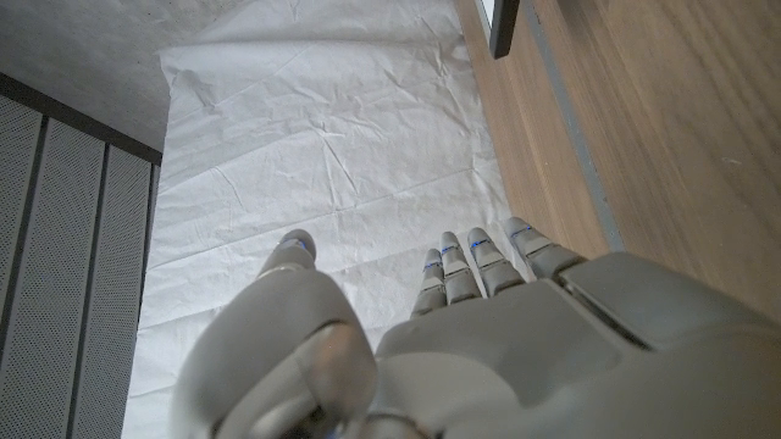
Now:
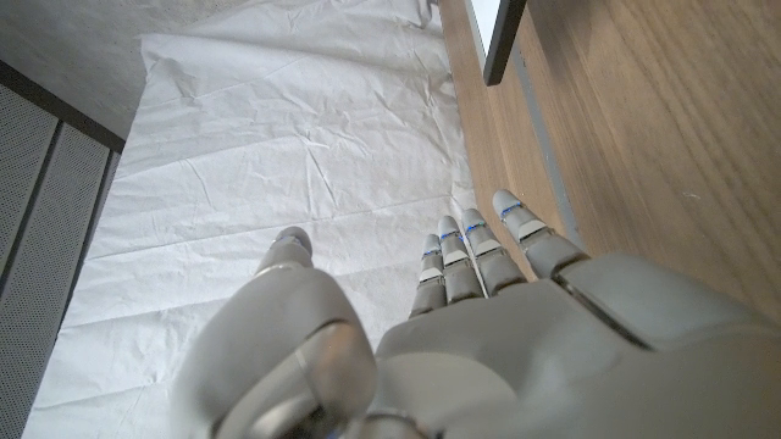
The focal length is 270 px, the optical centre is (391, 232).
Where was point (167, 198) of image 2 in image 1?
[205, 205]
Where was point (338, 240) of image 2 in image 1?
[363, 228]
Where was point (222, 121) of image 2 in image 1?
[242, 124]
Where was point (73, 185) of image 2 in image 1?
[127, 201]
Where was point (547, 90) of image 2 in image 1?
[565, 48]
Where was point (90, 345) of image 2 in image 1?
[163, 342]
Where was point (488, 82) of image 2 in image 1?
[495, 54]
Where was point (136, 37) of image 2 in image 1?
[155, 53]
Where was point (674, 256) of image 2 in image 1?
[712, 228]
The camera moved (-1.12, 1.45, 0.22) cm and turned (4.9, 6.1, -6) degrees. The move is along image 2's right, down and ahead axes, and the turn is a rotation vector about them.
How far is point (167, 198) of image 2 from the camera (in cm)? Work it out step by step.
In image 1: (205, 205)
Lens distortion: small
With the camera's turn undone = (205, 205) rotated by (-4.9, -6.1, 6) degrees = (164, 205)
Disparity in y = 205 - 198 = 7 px, too small to triangulate
Estimated depth ~ 60.0 cm
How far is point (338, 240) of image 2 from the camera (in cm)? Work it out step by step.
In image 1: (363, 228)
Lens distortion: small
With the camera's turn undone = (363, 228) rotated by (-4.9, -6.1, 6) degrees = (333, 247)
Disparity in y = 247 - 240 = 7 px, too small to triangulate
Estimated depth ~ 53.4 cm
